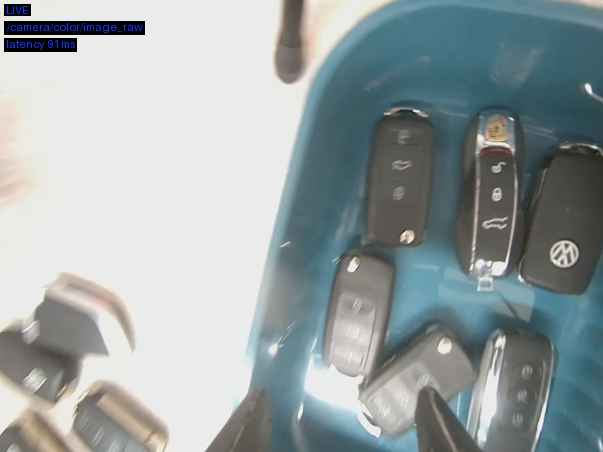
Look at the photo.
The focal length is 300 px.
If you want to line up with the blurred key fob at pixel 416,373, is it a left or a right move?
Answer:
From what I can see, right.
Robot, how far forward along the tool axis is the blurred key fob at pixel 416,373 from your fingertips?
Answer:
Something like 51 millimeters.
